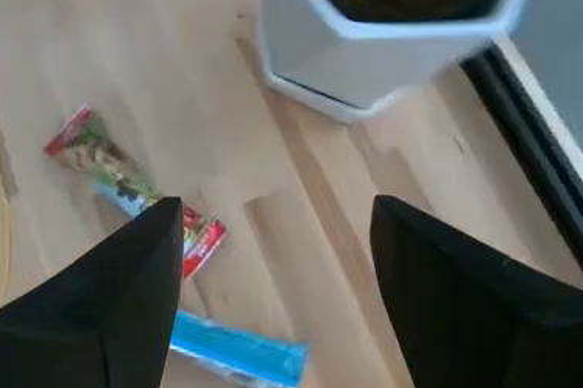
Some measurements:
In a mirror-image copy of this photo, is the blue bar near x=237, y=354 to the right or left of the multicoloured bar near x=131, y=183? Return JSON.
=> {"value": "left"}
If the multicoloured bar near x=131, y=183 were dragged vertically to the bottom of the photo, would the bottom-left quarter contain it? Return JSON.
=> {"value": "yes"}
